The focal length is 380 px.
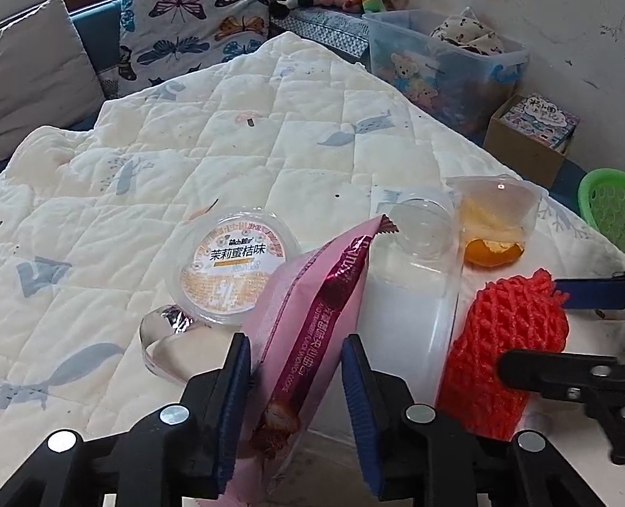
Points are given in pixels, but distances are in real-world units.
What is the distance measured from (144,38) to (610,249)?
1.42 meters

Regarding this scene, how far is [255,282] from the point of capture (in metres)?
0.18

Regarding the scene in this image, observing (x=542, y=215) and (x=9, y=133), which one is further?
(x=9, y=133)

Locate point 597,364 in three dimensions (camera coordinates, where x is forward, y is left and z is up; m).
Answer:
(0.105, -0.106, -0.041)

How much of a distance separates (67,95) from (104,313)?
1213 mm

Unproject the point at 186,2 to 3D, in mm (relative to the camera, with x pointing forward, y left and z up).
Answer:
(1108, 452, 928)

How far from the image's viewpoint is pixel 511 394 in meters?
0.14

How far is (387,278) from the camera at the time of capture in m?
0.22

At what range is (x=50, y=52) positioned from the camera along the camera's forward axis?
0.91 meters

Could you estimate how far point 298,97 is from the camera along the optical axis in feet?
1.25

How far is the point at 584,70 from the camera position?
28.86 inches

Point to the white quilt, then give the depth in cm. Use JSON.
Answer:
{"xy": [172, 153], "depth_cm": 31.4}

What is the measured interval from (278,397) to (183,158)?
25.8cm

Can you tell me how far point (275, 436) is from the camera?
103mm

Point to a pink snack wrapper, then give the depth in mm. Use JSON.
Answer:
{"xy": [313, 324], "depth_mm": 121}

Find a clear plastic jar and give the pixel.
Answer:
(411, 299)

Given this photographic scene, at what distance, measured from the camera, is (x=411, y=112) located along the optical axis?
365 millimetres

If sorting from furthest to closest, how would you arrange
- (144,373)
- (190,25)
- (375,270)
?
1. (190,25)
2. (375,270)
3. (144,373)

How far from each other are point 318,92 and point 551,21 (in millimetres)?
880

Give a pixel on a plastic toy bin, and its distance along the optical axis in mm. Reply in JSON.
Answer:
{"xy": [441, 73], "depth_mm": 856}

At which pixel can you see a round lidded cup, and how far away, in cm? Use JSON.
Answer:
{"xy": [233, 263], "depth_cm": 19.1}

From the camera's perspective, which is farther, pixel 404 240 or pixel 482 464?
pixel 404 240
